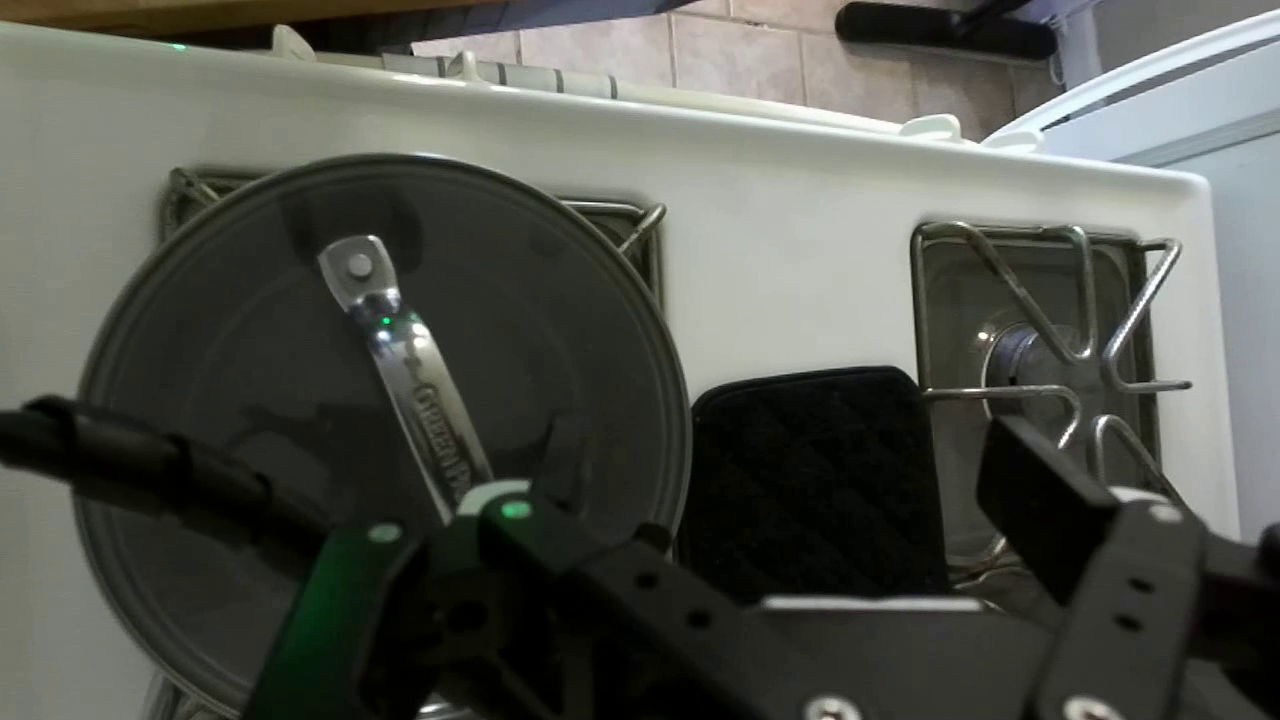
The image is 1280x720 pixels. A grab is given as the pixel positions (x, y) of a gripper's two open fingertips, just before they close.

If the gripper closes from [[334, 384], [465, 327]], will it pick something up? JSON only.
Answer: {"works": true}

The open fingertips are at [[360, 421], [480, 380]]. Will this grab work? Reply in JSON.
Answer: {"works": true}

